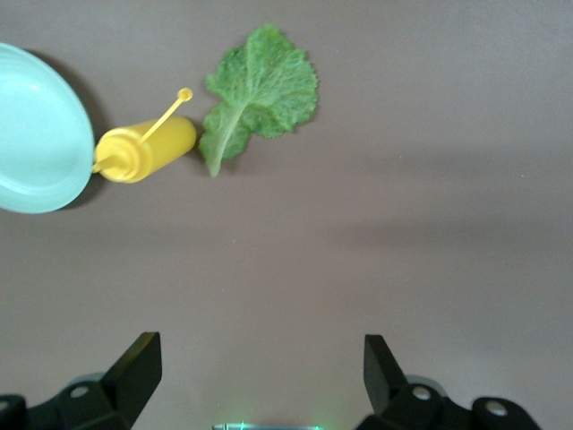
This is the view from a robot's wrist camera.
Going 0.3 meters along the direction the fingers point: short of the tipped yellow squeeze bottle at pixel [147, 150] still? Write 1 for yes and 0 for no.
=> 0
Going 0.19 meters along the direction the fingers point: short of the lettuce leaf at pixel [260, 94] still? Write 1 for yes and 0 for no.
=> 1
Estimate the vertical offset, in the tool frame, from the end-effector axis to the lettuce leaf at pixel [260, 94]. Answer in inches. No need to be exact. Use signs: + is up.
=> 7
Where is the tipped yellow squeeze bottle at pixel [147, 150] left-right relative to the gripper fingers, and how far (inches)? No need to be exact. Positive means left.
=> 4
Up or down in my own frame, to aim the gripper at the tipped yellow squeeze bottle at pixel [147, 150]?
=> up
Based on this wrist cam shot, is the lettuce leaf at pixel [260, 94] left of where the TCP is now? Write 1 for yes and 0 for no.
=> 1
